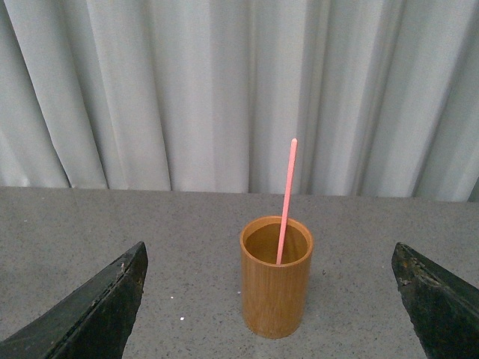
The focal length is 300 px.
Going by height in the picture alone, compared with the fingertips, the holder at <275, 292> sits lower.
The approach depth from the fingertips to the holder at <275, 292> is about 0.140 m.
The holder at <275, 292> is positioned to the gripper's right.
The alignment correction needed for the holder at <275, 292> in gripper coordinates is 0.029 m right and 0.191 m down.
